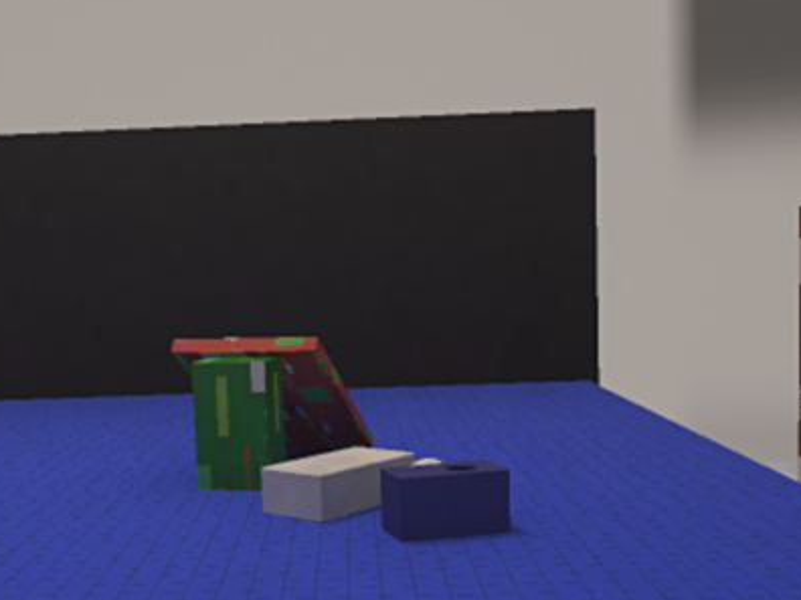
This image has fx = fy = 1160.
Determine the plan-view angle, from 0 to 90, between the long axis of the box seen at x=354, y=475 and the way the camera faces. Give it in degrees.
38 deg
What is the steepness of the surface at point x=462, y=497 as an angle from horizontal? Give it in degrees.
90 deg
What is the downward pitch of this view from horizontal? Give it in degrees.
2 deg
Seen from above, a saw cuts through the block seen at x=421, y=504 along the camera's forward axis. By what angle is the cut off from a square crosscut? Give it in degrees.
18 deg
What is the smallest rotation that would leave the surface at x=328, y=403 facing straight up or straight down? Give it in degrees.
32 deg
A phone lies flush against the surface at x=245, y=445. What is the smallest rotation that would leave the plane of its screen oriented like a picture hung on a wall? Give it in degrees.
0 deg
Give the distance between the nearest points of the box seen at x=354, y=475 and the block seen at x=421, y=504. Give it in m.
0.040 m
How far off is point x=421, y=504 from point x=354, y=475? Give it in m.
0.085 m
